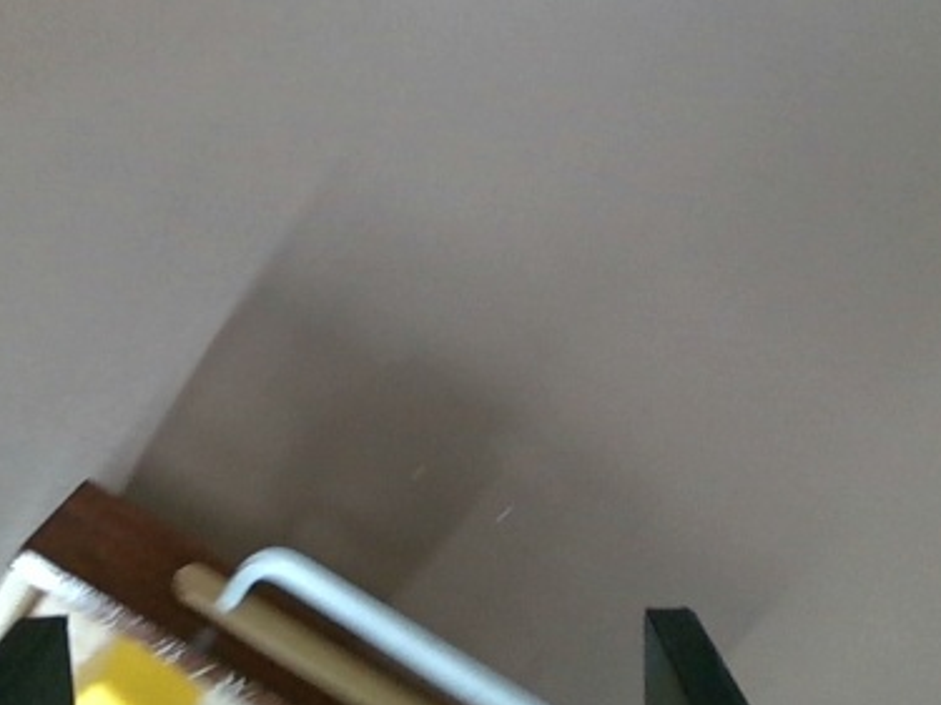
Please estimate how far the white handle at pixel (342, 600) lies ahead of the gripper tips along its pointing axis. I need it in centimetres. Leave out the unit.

24.0

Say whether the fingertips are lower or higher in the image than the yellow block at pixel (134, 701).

higher

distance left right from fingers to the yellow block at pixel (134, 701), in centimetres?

left 10.8

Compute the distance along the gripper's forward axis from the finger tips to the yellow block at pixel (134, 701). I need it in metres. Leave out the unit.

0.227

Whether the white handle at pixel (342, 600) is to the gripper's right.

no

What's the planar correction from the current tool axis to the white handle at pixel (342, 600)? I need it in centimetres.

left 2.1 / down 10.7

